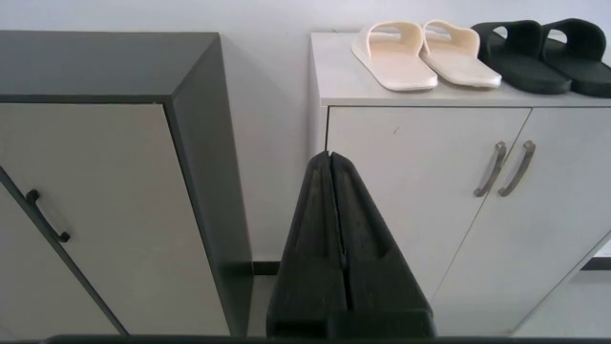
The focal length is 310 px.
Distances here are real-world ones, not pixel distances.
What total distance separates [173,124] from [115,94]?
48mm

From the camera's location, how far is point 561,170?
0.314m

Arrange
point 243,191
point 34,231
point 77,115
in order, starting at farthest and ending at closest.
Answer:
point 243,191
point 34,231
point 77,115

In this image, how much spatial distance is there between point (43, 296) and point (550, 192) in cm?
66.3

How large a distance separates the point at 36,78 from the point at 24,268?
266 millimetres

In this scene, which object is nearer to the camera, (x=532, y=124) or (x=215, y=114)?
(x=532, y=124)

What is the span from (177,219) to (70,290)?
0.238m

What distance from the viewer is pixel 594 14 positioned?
0.431m

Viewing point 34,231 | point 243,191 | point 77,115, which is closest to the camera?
point 77,115

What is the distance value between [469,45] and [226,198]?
13.94 inches

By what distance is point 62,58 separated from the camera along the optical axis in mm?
315

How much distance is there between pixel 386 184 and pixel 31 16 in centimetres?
47.9

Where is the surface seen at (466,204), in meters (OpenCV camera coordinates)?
(0.176, 0.033, 0.338)

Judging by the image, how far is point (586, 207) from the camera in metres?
0.350

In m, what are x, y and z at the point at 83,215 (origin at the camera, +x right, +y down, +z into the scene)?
(-0.237, 0.045, 0.332)

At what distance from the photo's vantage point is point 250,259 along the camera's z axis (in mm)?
683

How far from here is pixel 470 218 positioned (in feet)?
1.155

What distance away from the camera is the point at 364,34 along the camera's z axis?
1.031 ft

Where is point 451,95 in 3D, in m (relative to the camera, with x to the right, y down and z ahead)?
(0.126, -0.067, 0.267)

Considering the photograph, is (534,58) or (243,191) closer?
(534,58)

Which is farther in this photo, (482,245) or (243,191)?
(243,191)

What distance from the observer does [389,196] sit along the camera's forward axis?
1.069ft

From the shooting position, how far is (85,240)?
1.177 feet
